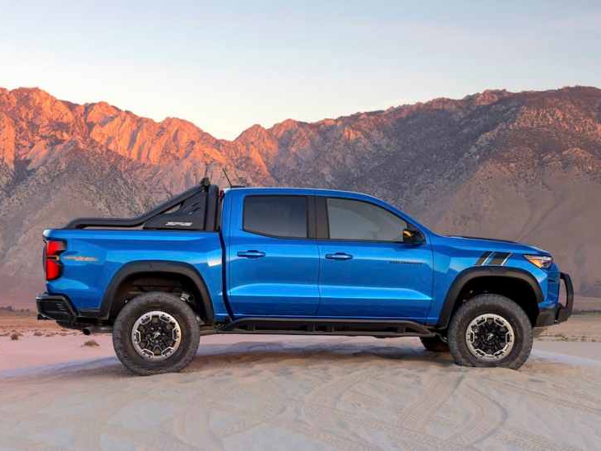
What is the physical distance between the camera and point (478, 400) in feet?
26.2

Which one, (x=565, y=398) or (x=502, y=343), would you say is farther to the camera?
(x=502, y=343)

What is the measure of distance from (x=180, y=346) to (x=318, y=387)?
1.89 metres

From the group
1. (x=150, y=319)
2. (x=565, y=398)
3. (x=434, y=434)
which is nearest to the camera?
(x=434, y=434)

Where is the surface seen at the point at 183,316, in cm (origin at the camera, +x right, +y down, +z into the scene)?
(-129, 101, 960)

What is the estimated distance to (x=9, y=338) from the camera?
29127 mm

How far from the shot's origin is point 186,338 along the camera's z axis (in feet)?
31.5

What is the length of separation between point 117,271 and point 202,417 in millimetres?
2766

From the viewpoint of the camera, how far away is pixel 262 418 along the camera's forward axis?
733cm

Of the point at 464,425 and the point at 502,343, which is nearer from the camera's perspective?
the point at 464,425

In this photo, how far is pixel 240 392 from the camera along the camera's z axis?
326 inches

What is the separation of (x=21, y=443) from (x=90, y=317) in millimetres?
2942

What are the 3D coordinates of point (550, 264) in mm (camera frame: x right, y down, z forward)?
(2990, 467, 10328)

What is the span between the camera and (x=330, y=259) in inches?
381

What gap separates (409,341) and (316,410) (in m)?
7.00

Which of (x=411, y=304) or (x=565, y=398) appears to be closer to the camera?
(x=565, y=398)

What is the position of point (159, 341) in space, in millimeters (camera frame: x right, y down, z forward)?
(-1572, 1284, 9630)

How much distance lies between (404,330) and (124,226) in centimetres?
345

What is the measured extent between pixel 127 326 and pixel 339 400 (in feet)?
9.29

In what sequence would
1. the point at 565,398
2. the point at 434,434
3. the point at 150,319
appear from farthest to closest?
the point at 150,319, the point at 565,398, the point at 434,434

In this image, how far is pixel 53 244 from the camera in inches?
377

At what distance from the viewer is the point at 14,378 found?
10.5 meters

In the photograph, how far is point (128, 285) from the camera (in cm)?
988
